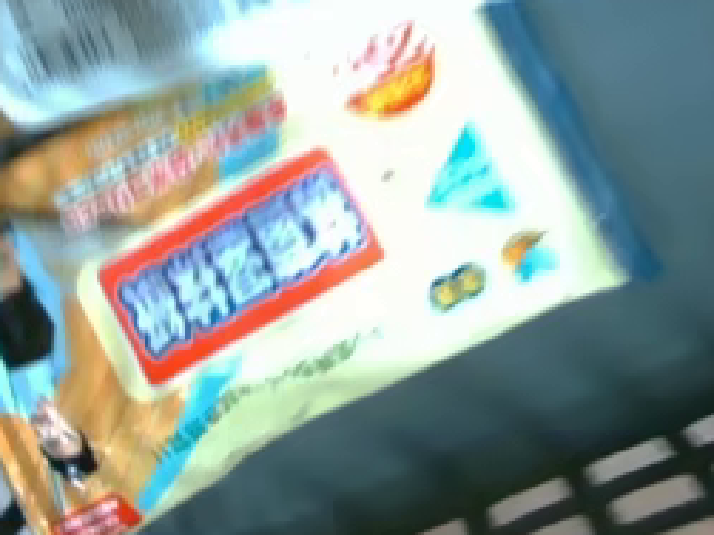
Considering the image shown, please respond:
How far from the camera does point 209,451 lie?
30.0 cm

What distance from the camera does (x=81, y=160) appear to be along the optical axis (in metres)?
0.291

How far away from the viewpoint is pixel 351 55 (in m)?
0.286

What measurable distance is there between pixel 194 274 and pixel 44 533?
0.323ft

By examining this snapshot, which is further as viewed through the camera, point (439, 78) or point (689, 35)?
point (689, 35)

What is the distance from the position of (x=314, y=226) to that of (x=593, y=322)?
4.43 inches

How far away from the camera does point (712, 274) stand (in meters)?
0.334

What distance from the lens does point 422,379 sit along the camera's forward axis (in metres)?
0.336

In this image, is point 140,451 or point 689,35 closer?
point 140,451

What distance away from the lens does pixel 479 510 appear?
32.6 centimetres

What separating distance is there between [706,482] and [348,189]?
0.475 ft

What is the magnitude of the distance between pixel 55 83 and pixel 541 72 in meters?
0.149

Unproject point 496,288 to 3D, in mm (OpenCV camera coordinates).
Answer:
(45, 6, 301)

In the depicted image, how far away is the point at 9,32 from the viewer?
0.847 feet

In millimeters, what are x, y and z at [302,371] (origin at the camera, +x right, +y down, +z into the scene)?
(-17, 33, 297)

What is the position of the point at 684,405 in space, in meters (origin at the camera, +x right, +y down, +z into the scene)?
(0.115, 0.048, 0.332)

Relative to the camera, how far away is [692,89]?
0.322 m

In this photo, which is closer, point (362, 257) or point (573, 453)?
point (362, 257)

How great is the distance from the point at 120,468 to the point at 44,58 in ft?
0.420

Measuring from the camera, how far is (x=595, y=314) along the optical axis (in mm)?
334
